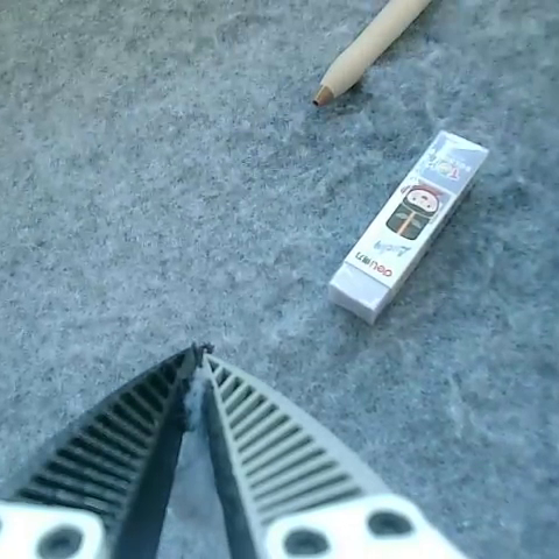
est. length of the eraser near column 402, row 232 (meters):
0.060
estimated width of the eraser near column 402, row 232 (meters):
0.016
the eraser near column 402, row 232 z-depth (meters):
0.148
